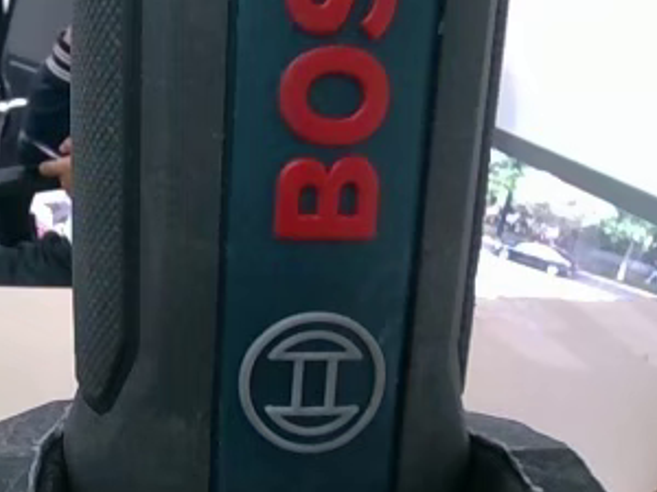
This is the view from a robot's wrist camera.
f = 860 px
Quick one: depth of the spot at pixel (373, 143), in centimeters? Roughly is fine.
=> It's 7 centimeters away.
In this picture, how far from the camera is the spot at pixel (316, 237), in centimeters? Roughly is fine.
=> Roughly 7 centimeters from the viewpoint.
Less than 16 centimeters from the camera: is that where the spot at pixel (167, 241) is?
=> yes
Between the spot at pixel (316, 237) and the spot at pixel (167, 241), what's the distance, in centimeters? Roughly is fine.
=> roughly 1 centimeter
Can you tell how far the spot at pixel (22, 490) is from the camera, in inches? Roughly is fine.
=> Roughly 3 inches.
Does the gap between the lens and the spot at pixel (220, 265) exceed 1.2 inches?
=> yes
